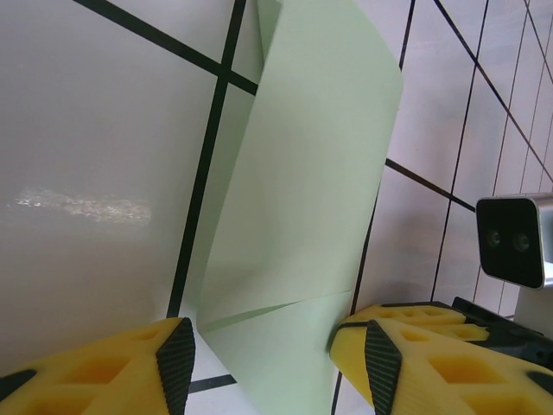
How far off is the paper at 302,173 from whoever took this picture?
About 13.2 cm from the camera.
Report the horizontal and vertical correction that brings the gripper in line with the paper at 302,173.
0.9 cm right and 2.6 cm up in the gripper's frame.
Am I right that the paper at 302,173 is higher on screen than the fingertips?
Yes.
